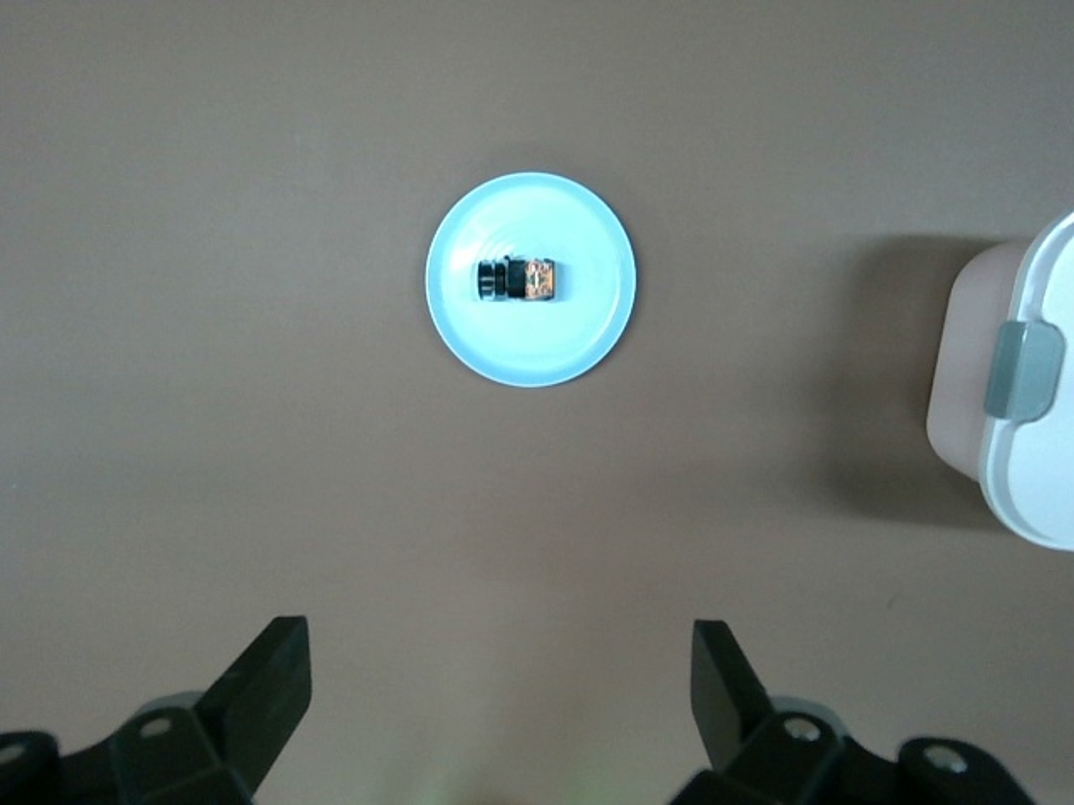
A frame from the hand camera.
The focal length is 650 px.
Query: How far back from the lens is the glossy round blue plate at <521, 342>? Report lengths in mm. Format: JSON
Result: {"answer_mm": 593}
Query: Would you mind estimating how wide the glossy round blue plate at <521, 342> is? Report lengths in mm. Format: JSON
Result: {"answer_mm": 184}
